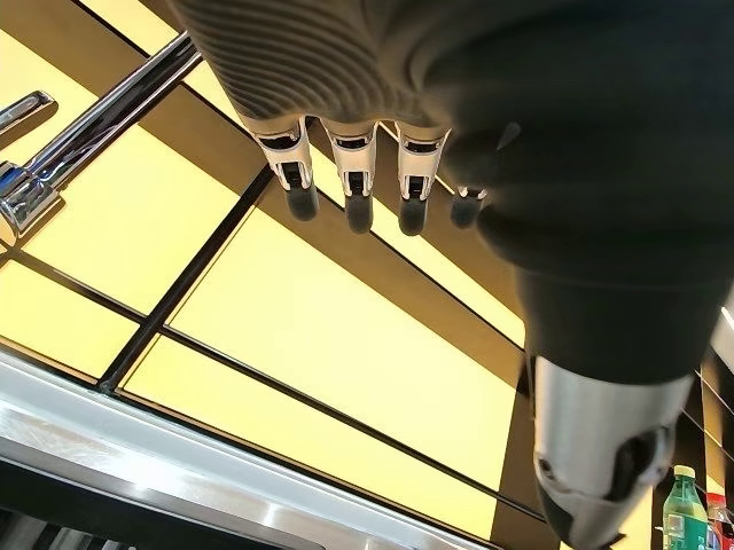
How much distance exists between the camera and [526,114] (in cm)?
5.5

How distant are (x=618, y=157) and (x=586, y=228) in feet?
0.035

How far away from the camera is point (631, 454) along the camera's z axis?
7.1 centimetres

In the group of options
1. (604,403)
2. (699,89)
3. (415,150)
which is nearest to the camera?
(699,89)

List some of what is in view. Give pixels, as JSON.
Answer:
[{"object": "faucet", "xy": [34, 162]}]

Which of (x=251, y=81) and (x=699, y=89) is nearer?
(x=699, y=89)

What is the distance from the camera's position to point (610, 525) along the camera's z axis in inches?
2.97

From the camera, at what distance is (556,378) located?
72 millimetres

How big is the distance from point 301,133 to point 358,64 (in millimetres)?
57

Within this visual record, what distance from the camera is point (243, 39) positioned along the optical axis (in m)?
0.062

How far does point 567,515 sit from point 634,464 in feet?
0.057

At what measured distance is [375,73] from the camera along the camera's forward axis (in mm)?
62

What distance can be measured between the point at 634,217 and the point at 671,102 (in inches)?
0.61

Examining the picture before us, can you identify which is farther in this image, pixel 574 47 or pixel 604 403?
pixel 604 403

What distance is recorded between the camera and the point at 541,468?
0.079m

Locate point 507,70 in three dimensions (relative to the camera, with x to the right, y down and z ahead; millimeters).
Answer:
(19, -33, 52)

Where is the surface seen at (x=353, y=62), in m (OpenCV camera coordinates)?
(-0.003, -0.039, 0.060)

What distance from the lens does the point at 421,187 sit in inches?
6.83
